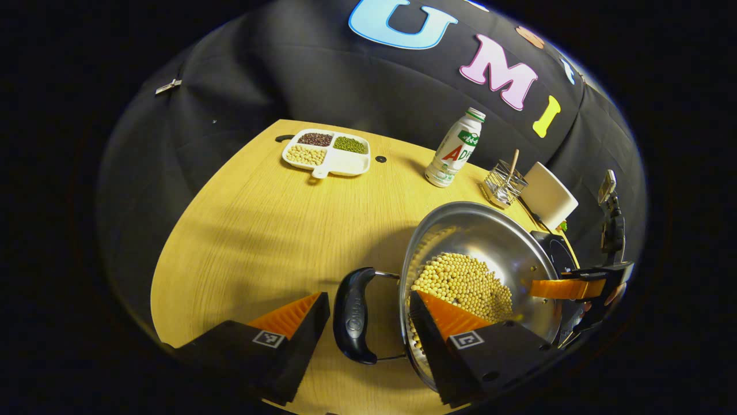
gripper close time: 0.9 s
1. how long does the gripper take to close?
The gripper close time is 0.9 s.
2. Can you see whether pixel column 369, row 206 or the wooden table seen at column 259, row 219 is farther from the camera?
pixel column 369, row 206
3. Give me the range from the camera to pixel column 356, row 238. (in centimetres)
22 cm
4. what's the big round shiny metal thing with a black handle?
a metal pot or pan
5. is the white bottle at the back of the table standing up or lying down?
It's standing upright.
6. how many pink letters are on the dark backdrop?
one
